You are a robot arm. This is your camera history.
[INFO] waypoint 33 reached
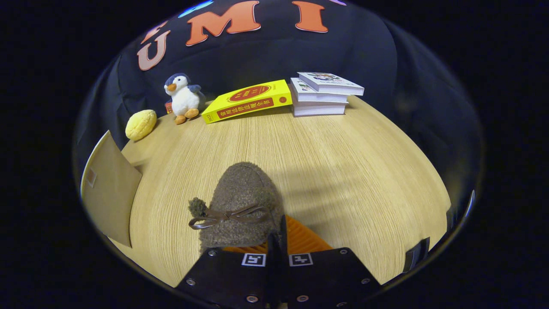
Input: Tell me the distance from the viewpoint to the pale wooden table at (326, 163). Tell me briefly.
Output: I'd say 24.6cm.
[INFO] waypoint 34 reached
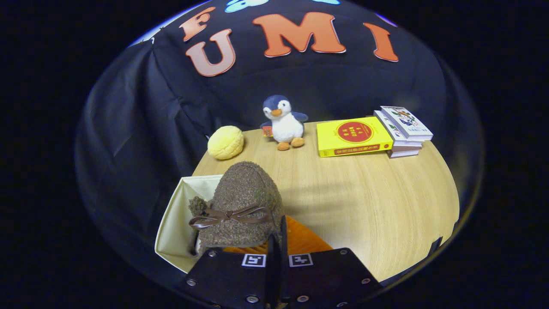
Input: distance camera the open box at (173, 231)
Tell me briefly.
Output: The open box at (173, 231) sits about 23.3cm away.
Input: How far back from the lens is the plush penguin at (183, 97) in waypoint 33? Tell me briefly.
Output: About 37.1cm.
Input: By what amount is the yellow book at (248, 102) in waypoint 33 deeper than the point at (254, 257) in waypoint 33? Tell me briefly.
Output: 28.0cm farther.
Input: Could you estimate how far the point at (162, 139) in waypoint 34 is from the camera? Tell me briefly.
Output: The camera is 71.3cm from the point at (162, 139) in waypoint 34.
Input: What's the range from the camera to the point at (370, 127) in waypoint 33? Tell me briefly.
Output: Roughly 33.0cm from the viewpoint.
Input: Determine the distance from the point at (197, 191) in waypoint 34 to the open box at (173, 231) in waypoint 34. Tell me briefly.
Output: I'd say 15.9cm.
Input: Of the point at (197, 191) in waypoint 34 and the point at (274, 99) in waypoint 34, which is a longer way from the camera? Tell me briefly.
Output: I think the point at (274, 99) in waypoint 34.
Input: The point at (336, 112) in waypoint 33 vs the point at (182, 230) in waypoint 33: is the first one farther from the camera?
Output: Yes.
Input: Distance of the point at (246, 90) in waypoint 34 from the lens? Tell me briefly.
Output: The depth is 66.0cm.
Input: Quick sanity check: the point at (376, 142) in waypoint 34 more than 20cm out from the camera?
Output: Yes.
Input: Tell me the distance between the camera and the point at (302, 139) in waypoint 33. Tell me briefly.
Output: The camera is 29.9cm from the point at (302, 139) in waypoint 33.
